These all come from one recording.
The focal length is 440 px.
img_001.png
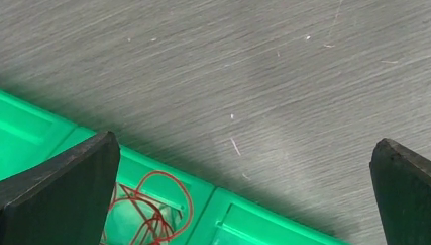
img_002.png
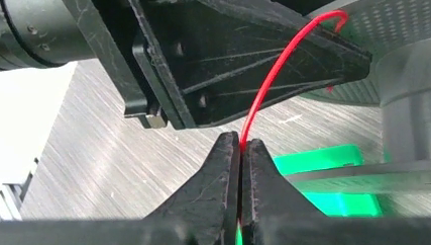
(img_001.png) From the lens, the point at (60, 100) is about 39.3 centimeters away.
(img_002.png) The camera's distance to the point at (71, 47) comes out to 17.5 centimeters.
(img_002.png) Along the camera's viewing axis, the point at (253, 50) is 16.7 centimeters out.
